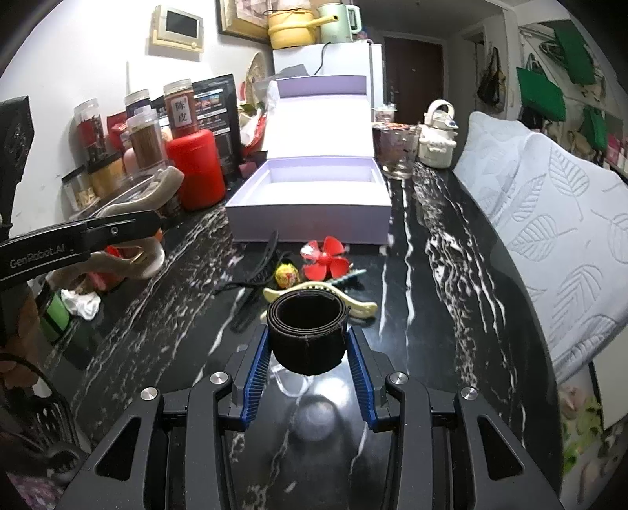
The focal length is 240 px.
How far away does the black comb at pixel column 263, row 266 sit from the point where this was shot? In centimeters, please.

26.3

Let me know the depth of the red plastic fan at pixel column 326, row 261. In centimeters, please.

25.7

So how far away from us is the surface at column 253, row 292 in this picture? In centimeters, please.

26.6

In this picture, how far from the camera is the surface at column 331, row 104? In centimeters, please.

48.5

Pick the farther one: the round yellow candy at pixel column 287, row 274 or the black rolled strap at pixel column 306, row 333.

round yellow candy

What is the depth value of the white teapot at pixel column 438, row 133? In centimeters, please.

49.2

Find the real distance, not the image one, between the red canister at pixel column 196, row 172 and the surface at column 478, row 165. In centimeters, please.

89.5

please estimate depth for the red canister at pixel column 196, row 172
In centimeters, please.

39.7

